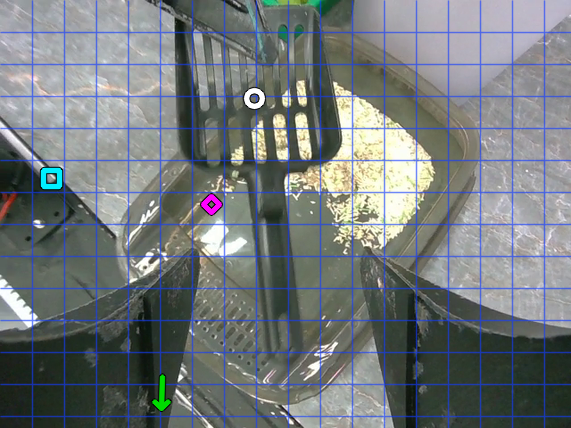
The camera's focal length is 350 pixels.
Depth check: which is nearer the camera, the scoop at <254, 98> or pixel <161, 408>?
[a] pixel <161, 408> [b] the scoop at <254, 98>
a
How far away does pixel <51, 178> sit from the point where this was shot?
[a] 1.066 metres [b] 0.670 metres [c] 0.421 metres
c
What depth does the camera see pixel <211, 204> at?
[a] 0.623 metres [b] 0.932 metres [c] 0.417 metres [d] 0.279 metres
c
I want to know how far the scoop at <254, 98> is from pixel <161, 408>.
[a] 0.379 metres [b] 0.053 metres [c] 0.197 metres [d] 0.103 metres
c
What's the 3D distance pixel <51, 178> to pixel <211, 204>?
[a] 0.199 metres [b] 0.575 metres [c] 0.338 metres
a
